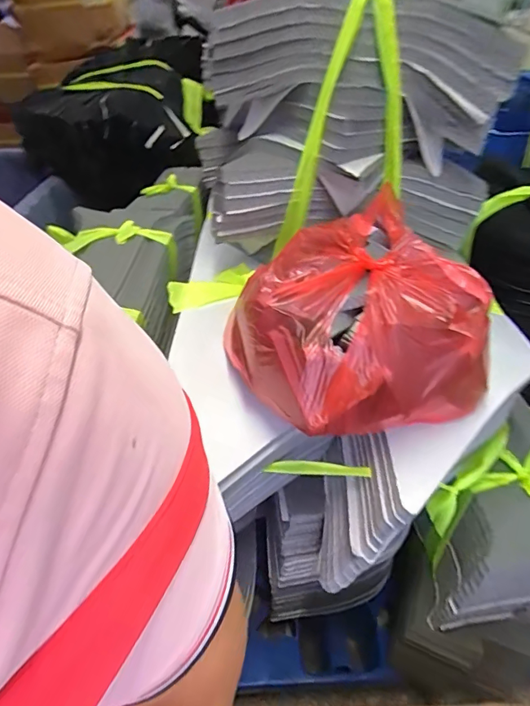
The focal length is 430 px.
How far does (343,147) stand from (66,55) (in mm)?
1275

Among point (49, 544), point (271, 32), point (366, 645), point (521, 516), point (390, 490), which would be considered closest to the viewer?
point (49, 544)

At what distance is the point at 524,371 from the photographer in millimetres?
579

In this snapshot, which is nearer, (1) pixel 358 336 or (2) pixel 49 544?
(2) pixel 49 544

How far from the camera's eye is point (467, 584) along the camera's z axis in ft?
2.009

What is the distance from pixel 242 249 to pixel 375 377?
1.576 ft

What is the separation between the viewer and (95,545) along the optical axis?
0.496ft

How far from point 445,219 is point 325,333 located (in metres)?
0.411

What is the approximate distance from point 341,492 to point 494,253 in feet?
1.589

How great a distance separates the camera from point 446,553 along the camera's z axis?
2.457 feet

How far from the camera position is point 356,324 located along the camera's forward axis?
0.404 metres

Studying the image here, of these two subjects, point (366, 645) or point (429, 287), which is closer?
point (429, 287)

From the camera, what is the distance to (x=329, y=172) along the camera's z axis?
584 millimetres

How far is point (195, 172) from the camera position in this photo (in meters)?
1.061

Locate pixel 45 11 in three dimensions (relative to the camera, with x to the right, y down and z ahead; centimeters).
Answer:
(-71.8, -112.0, 135.5)

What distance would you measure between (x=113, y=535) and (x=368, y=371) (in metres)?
0.296

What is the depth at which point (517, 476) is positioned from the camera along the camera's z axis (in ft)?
2.193

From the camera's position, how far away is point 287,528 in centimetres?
67.7

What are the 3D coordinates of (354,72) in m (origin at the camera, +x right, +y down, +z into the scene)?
(0.122, -0.382, 0.559)

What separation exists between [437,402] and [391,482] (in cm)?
9.9

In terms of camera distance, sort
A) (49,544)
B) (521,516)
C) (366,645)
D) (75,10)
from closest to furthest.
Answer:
(49,544) < (521,516) < (366,645) < (75,10)

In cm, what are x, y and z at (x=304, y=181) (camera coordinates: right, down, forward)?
(5.8, -25.3, 61.4)

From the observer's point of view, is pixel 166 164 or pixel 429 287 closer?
pixel 429 287
